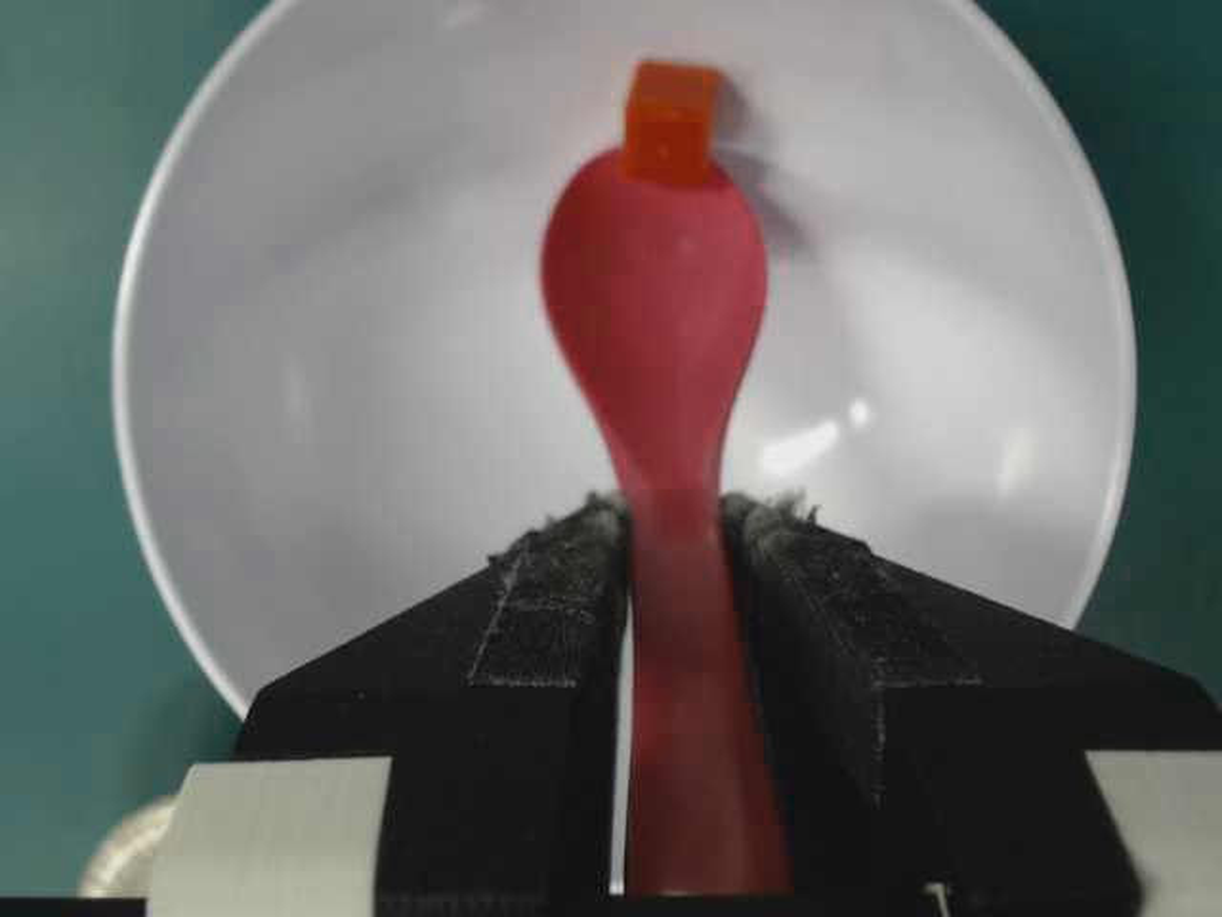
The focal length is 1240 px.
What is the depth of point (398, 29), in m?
0.199
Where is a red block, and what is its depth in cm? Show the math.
Location: (671, 121)
Endpoints: (625, 120), (714, 128)
Size in pixels = sqrt((714 - 625)**2 + (128 - 120)**2) = 89 px
Actual size ~ 1.4 cm
Depth = focal length * actual size / size in pixels = 1240 * 1.4 / 89 = 19.5 cm
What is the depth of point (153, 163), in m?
0.254
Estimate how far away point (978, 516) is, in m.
0.207
